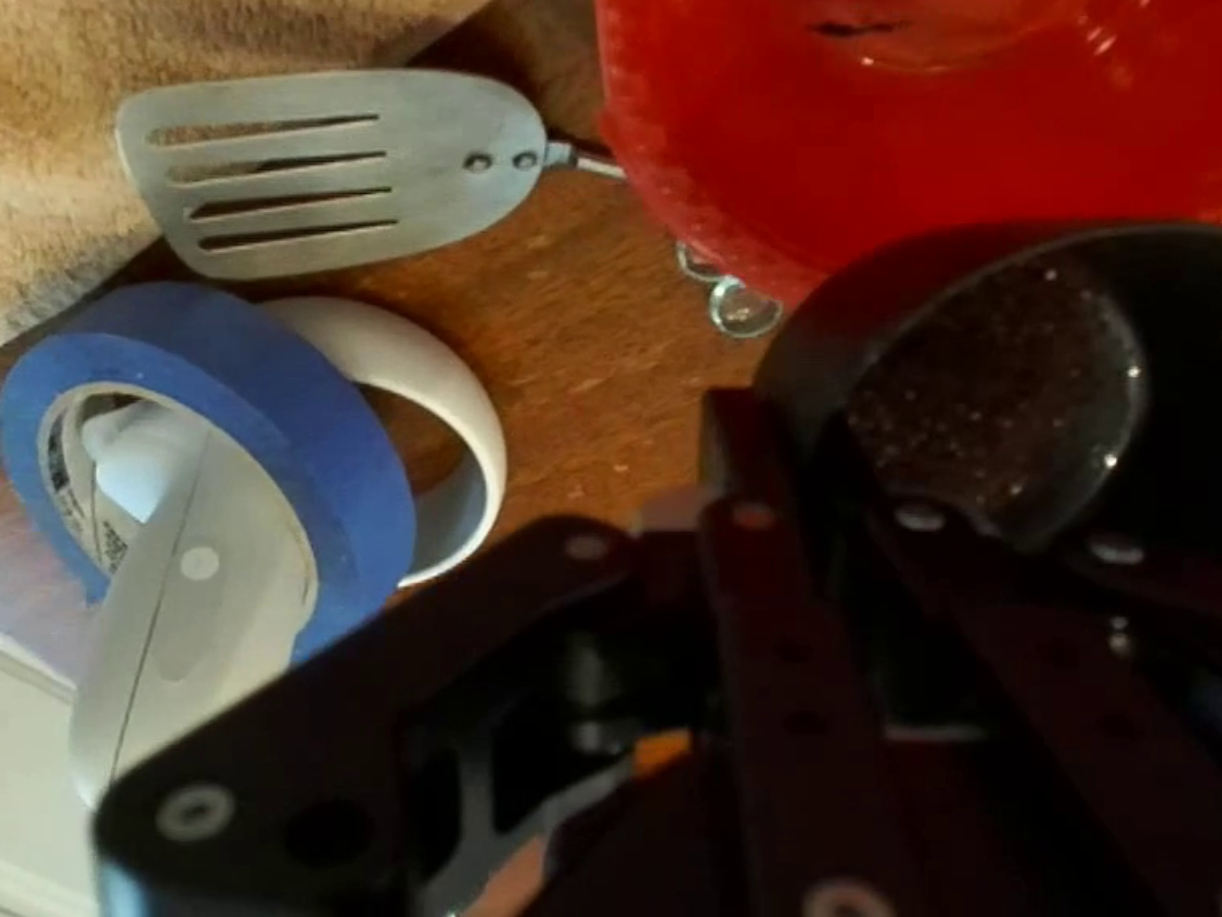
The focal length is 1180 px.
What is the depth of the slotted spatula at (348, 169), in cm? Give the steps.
Actual span: about 9.4 cm
Edge pixels: (136, 190), (569, 148)
Apparent span = sqrt((569 - 136)^2 + (190 - 148)^2) = 435 px
Distance from the camera = focal length * actual span / apparent span = 1180 * 9.4 / 435 = 25.5 cm
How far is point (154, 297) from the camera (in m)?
0.273
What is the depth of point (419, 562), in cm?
32.8
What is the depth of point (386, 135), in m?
0.247
